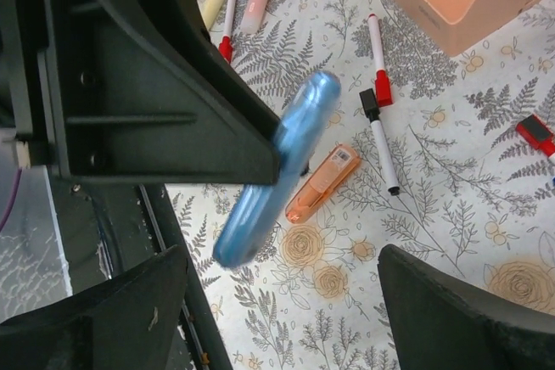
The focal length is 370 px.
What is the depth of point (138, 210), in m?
0.42
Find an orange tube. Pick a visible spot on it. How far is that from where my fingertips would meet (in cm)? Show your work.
Where the fingertips would meet: at (282, 253), depth ≈ 14.9 cm
Orange tube: at (324, 181), depth ≈ 32.9 cm
Forward = object depth − fingertip depth = 32.9 − 14.9 = 18.0 cm
Right of the fingertips ≈ 3.7 cm
Down from the fingertips ≈ -4.2 cm
Straight-line distance = √(forward² + right² + down²) = √(18.0² + 3.7² + (-4.2)²) = 18.9 cm
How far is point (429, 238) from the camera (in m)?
0.29
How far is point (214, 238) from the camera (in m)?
0.37
